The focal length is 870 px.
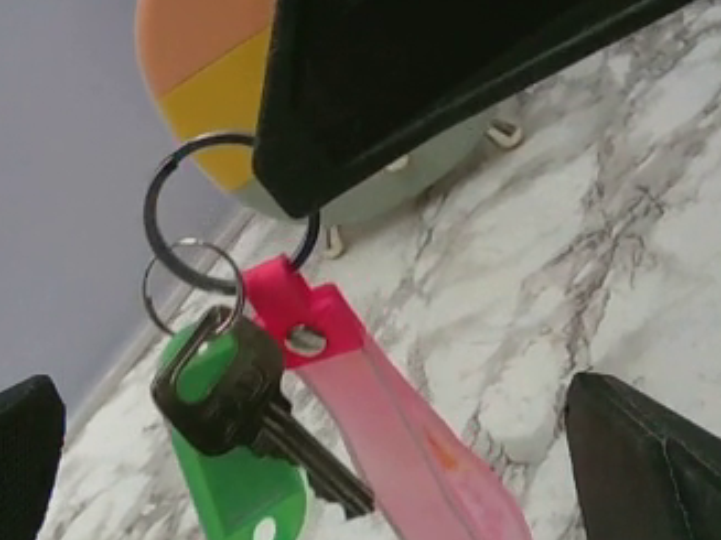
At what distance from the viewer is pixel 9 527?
0.403ft

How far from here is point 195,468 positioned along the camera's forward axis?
15.2 centimetres

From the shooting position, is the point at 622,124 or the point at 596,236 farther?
the point at 622,124

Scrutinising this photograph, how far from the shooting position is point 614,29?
11.6 centimetres

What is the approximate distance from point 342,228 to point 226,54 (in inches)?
7.11

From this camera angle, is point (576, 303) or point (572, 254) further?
point (572, 254)

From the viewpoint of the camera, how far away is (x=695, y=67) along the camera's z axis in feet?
1.90

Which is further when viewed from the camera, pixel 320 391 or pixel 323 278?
pixel 323 278

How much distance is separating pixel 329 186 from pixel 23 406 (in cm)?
5.8

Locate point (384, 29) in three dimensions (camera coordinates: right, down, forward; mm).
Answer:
(4, -35, 126)

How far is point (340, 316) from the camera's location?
160 mm

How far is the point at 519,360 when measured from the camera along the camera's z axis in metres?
0.47

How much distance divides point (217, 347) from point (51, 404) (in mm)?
29

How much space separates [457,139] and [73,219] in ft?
1.07

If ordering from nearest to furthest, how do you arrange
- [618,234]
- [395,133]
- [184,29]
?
[395,133], [618,234], [184,29]

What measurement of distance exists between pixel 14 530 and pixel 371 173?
0.08 m

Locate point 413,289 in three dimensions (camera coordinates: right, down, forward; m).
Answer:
(0.035, 0.013, 0.567)

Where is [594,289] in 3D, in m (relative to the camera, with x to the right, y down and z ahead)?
(0.128, 0.011, 0.474)

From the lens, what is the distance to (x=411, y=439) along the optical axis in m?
0.18

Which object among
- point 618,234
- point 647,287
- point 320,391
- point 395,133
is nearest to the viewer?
point 395,133

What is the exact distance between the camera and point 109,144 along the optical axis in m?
0.73

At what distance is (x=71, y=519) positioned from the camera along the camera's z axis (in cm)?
58.4

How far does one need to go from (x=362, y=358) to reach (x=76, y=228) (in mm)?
598
